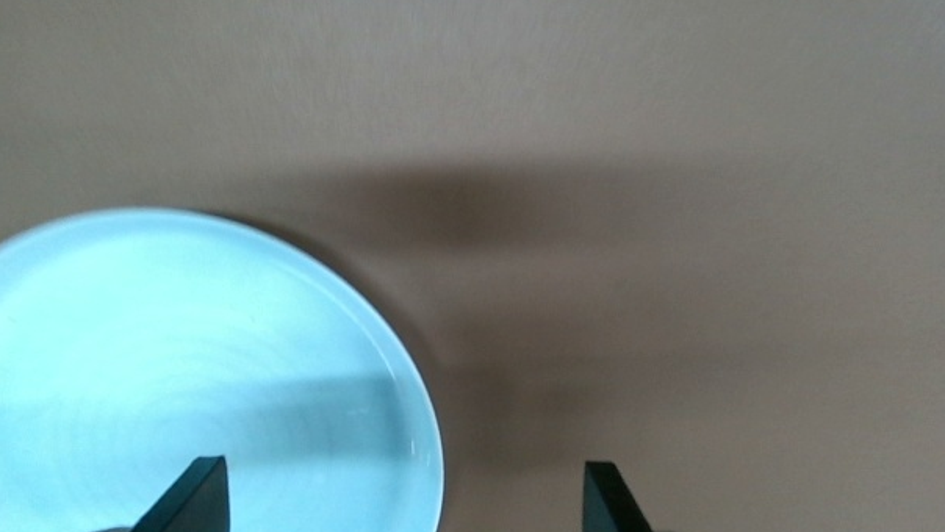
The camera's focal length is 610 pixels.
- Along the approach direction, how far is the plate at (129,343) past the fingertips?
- 50 mm
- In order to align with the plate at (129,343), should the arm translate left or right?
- Left
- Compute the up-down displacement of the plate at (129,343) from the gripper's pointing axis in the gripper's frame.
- 24 mm up
